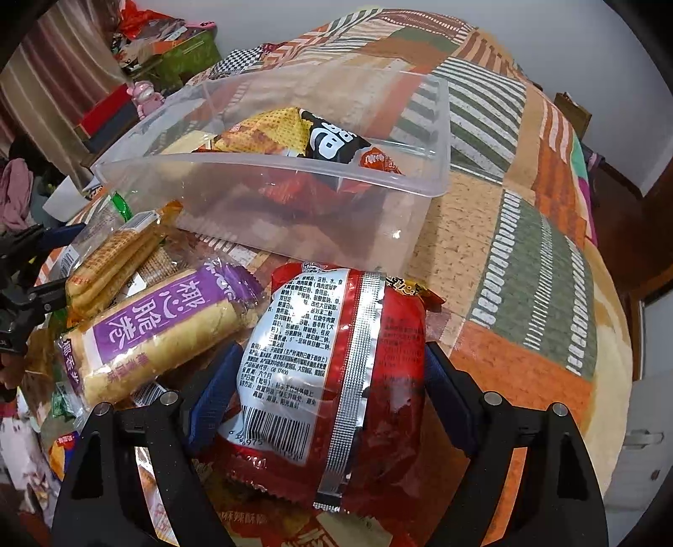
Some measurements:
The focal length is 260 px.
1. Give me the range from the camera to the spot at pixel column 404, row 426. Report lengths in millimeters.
~80mm
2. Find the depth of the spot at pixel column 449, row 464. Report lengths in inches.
~3.4in
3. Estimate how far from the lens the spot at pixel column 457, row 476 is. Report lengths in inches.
~3.3in
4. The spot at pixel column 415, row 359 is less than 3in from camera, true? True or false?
false
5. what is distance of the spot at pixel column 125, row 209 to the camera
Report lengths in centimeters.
~16.4cm
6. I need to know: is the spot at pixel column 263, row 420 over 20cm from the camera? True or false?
false
